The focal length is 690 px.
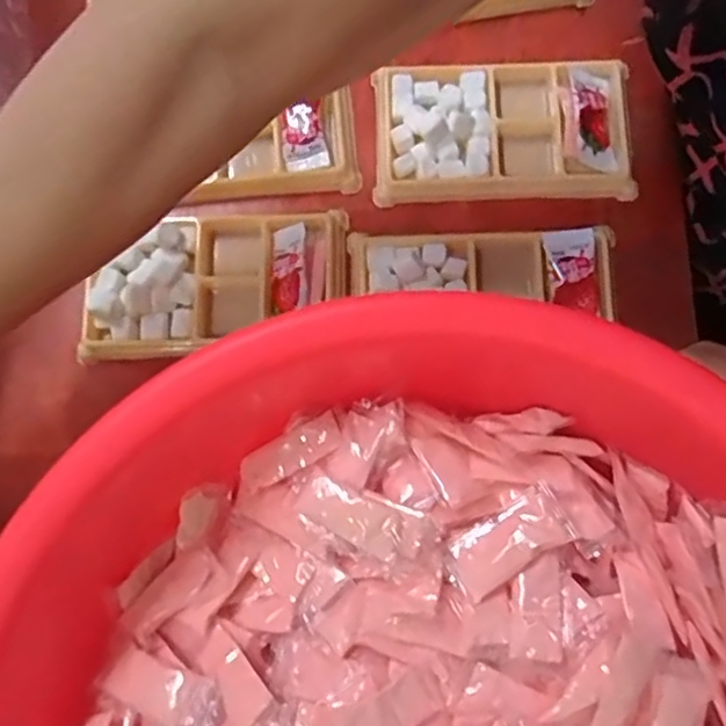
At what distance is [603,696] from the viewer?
0.773ft

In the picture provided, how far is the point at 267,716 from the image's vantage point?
0.824 ft

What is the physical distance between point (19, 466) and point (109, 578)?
12.7 centimetres

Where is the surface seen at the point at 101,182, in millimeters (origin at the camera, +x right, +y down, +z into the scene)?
(-96, -66, 255)

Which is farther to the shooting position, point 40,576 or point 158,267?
point 158,267

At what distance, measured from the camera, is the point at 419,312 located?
0.777 ft

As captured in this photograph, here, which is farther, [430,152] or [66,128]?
[430,152]

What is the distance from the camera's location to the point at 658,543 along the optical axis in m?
0.269

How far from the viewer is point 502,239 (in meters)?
0.355

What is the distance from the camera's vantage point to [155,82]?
0.794 ft

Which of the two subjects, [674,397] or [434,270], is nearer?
[674,397]

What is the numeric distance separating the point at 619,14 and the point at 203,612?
382mm

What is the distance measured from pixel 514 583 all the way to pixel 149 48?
23.4 centimetres

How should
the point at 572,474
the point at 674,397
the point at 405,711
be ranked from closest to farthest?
the point at 674,397 → the point at 405,711 → the point at 572,474

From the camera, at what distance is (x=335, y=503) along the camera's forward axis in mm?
271

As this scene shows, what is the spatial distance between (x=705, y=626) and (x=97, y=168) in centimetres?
28.3

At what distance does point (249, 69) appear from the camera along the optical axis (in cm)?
24.4

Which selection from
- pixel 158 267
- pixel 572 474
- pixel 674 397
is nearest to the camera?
pixel 674 397

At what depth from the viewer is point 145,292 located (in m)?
0.351

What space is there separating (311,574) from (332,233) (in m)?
0.175

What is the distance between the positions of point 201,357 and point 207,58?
0.104 m

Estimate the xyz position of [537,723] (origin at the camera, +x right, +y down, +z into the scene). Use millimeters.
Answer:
(62, 128, 241)

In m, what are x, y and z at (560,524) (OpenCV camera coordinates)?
(0.076, 0.062, 0.261)
